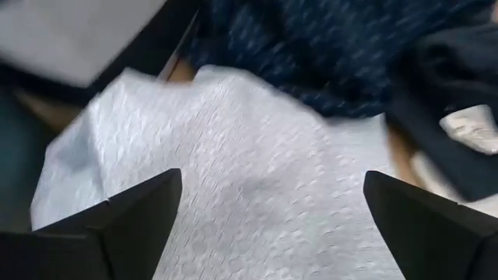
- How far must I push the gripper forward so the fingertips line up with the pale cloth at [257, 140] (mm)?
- Around 82 millimetres
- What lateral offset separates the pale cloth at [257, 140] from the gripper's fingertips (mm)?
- Left by 6 millimetres
